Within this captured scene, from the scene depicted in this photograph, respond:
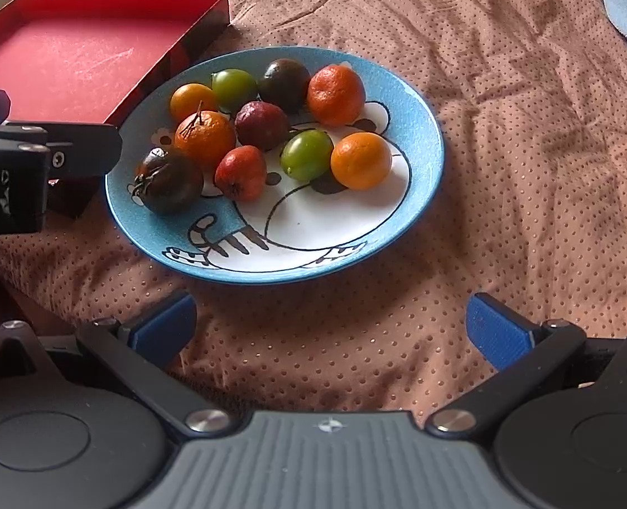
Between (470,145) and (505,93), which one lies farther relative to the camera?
(505,93)

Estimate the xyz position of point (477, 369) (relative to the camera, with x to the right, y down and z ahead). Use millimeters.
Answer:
(72, 54, 173)

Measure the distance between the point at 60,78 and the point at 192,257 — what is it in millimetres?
257

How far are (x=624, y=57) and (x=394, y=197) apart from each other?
0.323 m

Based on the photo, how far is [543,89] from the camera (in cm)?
27.7

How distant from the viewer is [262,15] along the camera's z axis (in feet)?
1.120

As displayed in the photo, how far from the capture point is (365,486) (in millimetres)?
47

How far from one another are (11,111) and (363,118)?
315mm

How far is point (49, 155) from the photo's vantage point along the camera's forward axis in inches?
3.09

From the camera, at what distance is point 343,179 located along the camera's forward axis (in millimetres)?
230

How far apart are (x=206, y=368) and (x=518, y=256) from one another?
0.573ft

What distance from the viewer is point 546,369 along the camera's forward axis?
69mm

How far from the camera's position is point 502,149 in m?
0.247

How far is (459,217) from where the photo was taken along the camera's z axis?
0.725 ft

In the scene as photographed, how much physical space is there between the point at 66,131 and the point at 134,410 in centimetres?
10.0

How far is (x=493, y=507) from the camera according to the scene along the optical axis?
4.1 cm

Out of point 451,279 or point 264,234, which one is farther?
point 264,234

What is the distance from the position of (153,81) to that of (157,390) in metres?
0.256

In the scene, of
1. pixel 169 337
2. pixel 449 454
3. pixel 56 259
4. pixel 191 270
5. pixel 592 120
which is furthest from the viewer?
pixel 592 120

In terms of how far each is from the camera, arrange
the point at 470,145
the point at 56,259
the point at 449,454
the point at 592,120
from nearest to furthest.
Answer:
the point at 449,454
the point at 56,259
the point at 470,145
the point at 592,120

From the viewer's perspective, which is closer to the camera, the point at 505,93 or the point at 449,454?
the point at 449,454

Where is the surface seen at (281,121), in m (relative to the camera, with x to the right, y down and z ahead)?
(-0.020, -0.081, 0.248)

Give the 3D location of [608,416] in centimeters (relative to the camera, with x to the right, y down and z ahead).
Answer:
(4.7, 2.8, 5.1)
